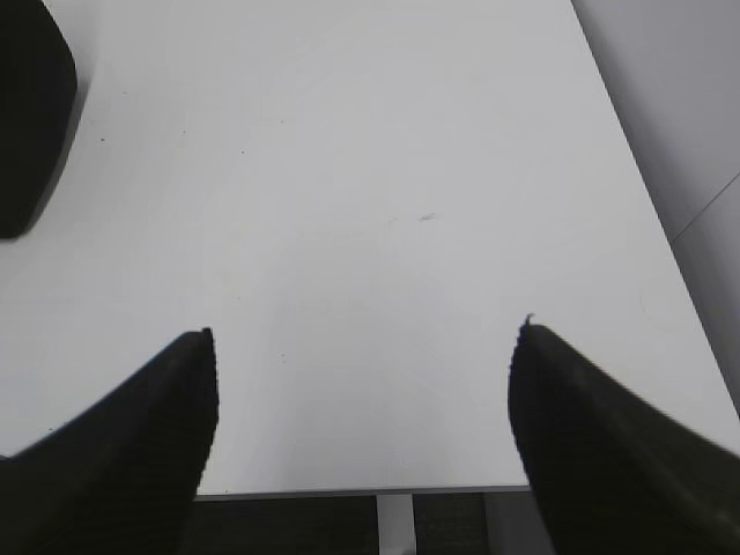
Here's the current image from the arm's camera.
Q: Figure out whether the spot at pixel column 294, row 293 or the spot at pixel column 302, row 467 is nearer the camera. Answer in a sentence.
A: Pretty sure it's the spot at pixel column 302, row 467.
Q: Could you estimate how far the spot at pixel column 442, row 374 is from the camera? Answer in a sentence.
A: The depth is 34.7 centimeters.
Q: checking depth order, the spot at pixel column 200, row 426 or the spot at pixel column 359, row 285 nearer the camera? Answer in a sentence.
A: It's the spot at pixel column 200, row 426.
